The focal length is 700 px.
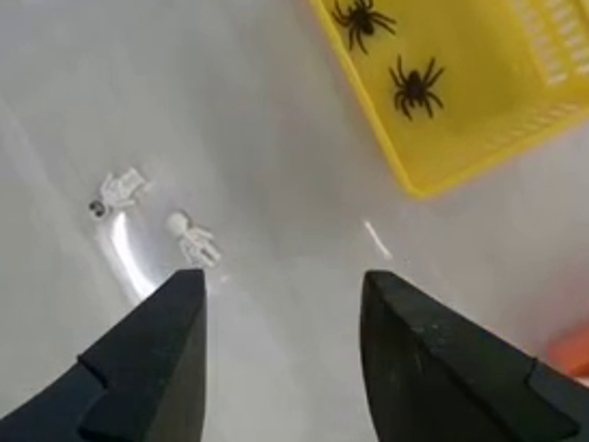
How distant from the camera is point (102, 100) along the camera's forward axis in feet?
1.203

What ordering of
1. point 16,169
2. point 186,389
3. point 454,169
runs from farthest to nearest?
point 16,169, point 454,169, point 186,389

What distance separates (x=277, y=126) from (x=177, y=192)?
0.063 metres

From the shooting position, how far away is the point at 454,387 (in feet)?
0.255

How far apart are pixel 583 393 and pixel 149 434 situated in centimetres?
4.3

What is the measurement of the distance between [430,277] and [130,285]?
0.519 feet

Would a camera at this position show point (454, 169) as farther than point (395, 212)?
No

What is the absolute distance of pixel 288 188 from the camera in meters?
0.375

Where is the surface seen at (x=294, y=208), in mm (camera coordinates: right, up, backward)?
(-1, 7, -376)

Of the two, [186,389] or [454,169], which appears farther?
[454,169]

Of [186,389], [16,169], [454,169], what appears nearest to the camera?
[186,389]

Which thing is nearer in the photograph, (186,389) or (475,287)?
(186,389)

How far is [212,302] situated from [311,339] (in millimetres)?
56

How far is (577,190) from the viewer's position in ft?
1.267

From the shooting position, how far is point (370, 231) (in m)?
0.379

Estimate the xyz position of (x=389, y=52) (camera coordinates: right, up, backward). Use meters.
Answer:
(0.049, 0.088, -0.371)

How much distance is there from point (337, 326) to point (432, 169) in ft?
0.319

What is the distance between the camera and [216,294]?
375 mm

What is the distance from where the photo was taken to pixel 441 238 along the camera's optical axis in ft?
1.254

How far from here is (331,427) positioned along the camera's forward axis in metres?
0.382

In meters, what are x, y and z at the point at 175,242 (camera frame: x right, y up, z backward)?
(-0.063, -0.011, -0.373)

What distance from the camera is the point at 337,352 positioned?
1.249 ft
